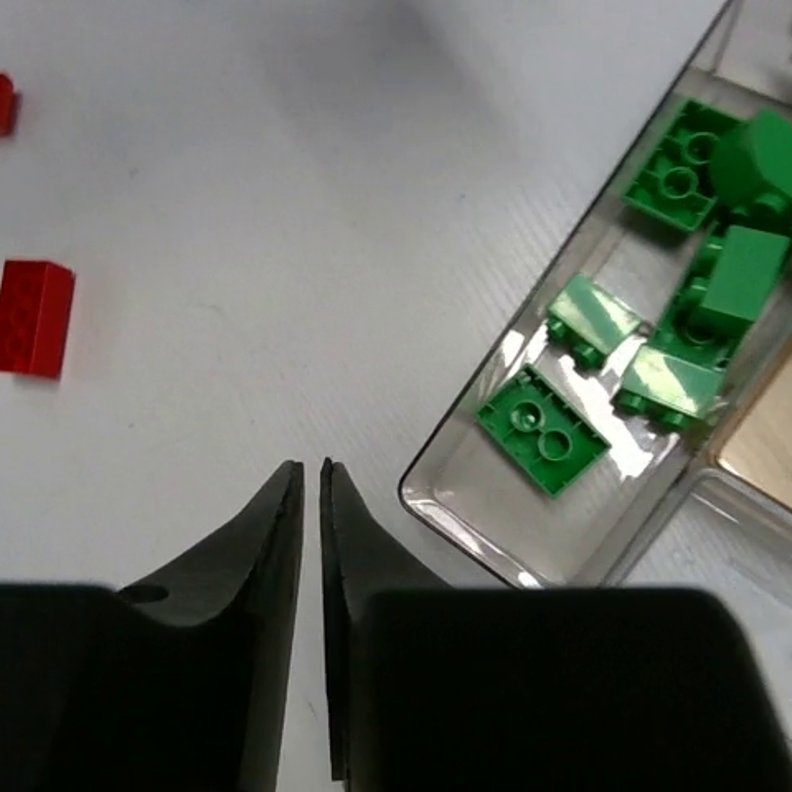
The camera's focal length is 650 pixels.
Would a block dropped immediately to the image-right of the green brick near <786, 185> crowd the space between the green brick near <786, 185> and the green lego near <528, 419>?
No.
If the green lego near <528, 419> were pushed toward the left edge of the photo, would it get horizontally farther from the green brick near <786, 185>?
Yes.
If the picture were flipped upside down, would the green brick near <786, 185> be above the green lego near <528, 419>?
No.
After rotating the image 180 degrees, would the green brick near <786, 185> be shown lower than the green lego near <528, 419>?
Yes.
